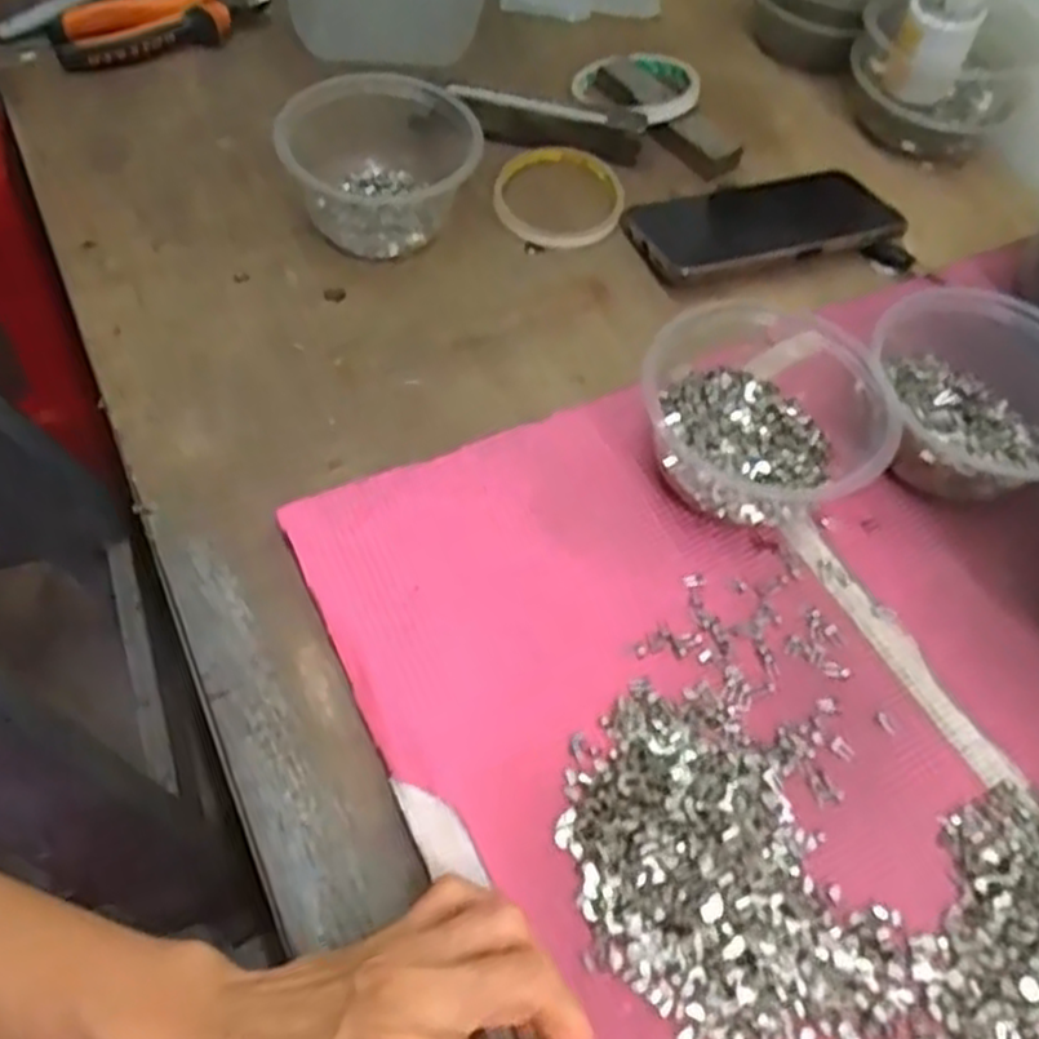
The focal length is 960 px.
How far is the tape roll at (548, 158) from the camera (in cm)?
61.2
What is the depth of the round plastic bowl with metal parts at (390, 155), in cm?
57.3
